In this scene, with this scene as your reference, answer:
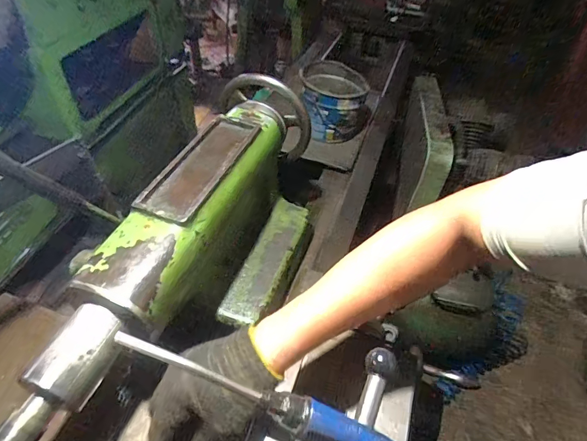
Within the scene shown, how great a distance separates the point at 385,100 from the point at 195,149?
28.86 inches

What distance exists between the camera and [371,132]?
3.954ft

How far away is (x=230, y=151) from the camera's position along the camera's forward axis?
0.615 meters

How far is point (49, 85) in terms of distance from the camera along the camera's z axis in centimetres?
137.2

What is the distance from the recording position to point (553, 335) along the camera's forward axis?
5.049ft

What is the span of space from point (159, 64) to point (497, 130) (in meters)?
1.567

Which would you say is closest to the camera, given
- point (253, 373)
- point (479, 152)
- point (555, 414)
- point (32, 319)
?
point (253, 373)

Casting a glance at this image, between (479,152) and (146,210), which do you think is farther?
(479,152)

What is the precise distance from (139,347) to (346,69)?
1060 millimetres

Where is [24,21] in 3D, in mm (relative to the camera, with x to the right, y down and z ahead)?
(-835, -616, 1202)

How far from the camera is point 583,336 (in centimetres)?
152.7

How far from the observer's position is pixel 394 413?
45.3 cm

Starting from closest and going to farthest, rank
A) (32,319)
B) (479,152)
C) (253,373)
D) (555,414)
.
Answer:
(253,373), (32,319), (479,152), (555,414)

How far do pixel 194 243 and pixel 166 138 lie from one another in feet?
6.140

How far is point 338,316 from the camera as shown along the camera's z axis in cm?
38.5

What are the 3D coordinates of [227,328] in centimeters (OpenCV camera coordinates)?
(-10.6, 17.3, 62.5)

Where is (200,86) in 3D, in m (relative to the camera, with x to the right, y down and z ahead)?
(-0.622, -0.900, 2.605)

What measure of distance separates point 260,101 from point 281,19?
170.3 centimetres

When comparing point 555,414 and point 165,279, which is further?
point 555,414

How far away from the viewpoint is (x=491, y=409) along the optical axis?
1.441 m

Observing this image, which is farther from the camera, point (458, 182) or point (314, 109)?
point (458, 182)

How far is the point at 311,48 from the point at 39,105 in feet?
4.912

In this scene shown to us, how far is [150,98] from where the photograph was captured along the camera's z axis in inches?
76.81
